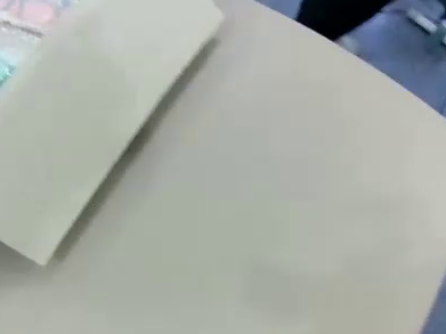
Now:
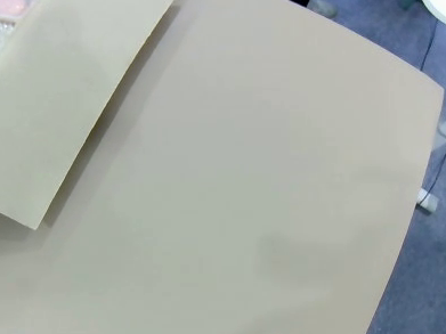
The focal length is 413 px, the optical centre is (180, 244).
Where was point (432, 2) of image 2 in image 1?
out of view
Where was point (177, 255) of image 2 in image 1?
[196, 306]
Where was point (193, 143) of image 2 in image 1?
[223, 185]
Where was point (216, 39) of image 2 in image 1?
[254, 74]
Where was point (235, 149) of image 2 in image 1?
[267, 196]
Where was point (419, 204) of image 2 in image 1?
hidden
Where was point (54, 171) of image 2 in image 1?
[71, 203]
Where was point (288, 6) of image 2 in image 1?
[330, 45]
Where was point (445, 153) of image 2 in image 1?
out of view
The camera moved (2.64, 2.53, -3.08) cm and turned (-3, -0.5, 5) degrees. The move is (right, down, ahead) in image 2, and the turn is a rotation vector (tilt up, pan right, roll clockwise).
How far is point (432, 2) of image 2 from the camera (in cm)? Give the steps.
In image 1: out of view, so can't triangulate
Estimated depth ≈ 47.5 cm
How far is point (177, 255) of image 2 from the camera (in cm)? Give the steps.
In image 1: (196, 306)
Lens distortion: small
Without the rotation = (196, 306) rotated by (3, 0.5, -5) degrees = (204, 282)
Disparity in x = 204 - 177 = 27 px
Pixels from centre = 204 - 180 = 24 px
Depth = (focal length * move right - pixels from centre * move ahead) / disparity = (413 * 2.64 - 24 * (-3.08)) / 27 = (1090.32 - (-73.92)) / 27 = 1164.24 / 27 = 43.1 cm
